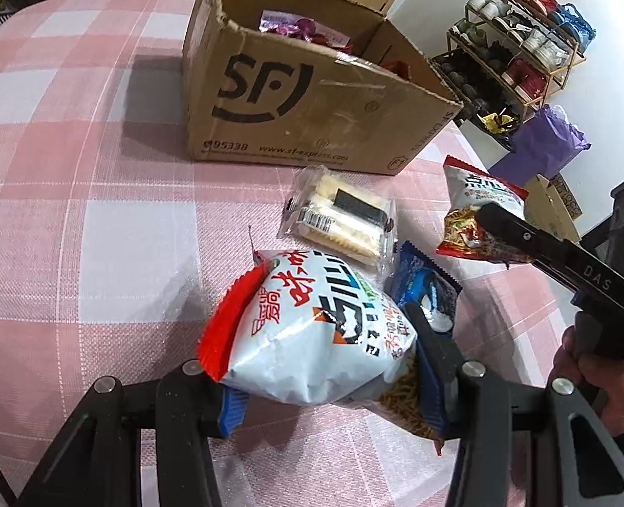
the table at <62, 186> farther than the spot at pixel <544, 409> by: 9.6 cm
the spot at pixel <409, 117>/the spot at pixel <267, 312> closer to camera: the spot at pixel <267, 312>
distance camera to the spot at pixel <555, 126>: 106.6 cm
